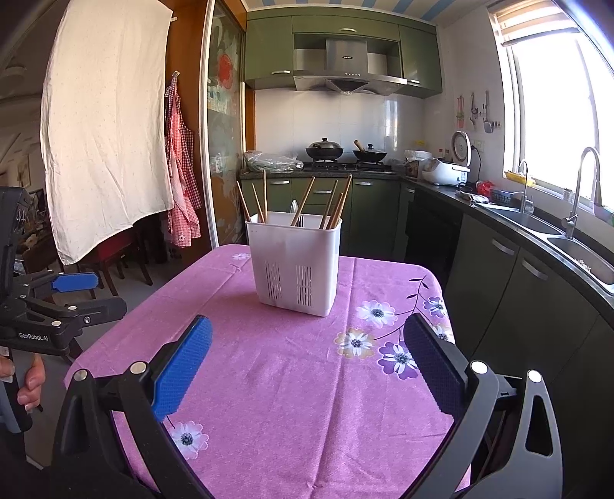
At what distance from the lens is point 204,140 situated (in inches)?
43.58

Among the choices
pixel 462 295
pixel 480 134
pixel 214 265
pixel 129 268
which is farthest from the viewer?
pixel 129 268

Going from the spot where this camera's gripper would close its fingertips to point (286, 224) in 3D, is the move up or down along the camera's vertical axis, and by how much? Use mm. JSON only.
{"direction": "up", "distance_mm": 84}

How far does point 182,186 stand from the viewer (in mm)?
1154

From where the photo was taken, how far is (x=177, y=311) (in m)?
0.393

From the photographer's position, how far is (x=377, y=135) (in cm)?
204.1

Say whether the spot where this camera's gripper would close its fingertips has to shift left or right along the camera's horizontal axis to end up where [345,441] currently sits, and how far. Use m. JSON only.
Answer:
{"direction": "right", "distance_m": 0.043}

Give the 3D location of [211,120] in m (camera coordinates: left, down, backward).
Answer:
(0.575, -0.819, -1.210)

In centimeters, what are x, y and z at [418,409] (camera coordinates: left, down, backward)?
(-13.7, 18.9, -21.6)

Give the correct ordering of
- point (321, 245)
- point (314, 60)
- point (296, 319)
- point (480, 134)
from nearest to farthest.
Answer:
point (321, 245), point (296, 319), point (480, 134), point (314, 60)

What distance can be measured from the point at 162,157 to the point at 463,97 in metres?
2.220

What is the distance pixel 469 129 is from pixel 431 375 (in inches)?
80.20

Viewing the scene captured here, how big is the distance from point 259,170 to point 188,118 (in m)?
0.788

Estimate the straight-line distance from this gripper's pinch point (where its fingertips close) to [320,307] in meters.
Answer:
0.258

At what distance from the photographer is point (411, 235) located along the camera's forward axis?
151.7 centimetres

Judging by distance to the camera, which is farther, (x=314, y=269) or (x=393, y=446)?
(x=314, y=269)

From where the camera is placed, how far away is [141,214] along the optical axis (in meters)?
1.065

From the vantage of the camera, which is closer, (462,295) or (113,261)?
(462,295)

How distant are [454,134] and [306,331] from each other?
172.1cm

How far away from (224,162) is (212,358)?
146.0 centimetres

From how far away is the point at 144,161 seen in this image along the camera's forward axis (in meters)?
1.015

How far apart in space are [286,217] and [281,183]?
1.461 metres

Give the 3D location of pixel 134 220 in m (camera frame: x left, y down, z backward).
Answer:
(0.902, -0.171, -1.008)

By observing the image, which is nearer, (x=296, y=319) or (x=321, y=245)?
(x=321, y=245)

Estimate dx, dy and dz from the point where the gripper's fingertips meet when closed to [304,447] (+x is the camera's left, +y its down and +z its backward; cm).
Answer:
(0.2, 16.9, -5.8)

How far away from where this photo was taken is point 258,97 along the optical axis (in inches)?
75.80

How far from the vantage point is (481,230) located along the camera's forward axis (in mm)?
781
